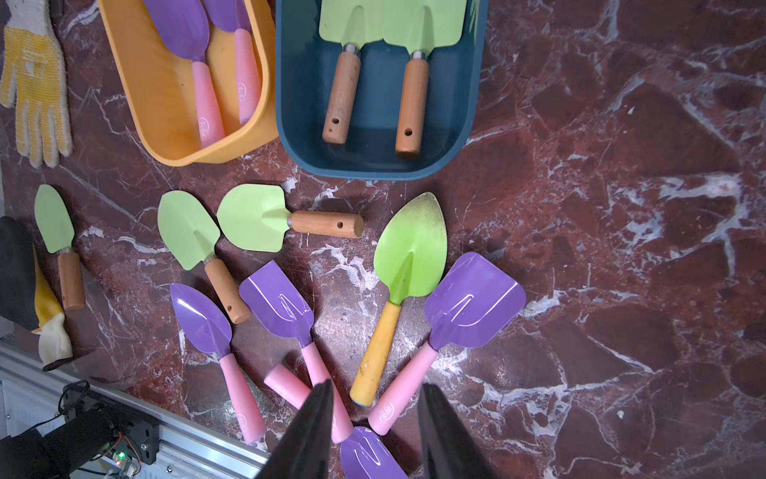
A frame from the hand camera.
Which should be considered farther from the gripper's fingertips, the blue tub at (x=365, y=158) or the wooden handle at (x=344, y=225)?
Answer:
The blue tub
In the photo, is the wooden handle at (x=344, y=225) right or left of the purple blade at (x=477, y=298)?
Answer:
Left
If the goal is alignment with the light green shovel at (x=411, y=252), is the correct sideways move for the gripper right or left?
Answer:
Right
